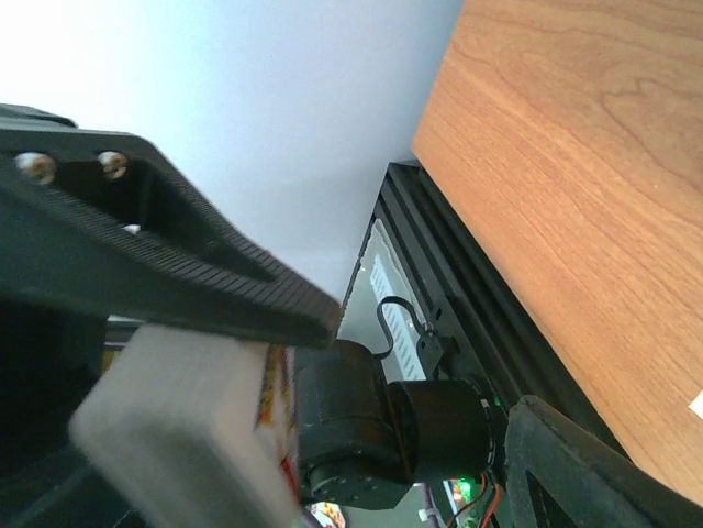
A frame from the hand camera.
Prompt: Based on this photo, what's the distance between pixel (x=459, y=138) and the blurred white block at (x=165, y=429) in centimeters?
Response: 33.6 cm

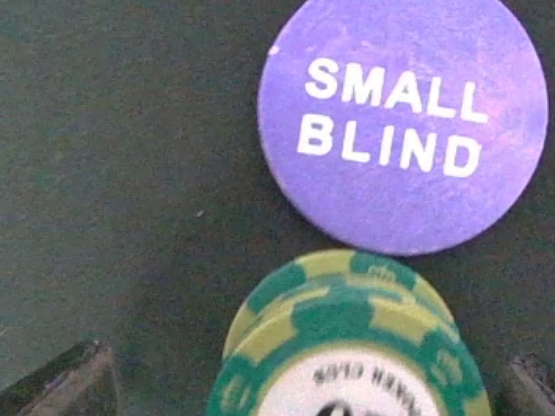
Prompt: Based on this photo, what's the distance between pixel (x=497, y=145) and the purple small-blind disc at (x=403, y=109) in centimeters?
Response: 1.6 cm

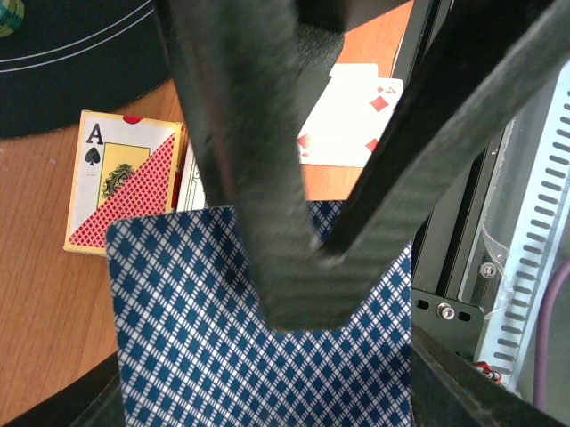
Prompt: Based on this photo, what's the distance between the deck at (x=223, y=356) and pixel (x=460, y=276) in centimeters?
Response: 25.8 cm

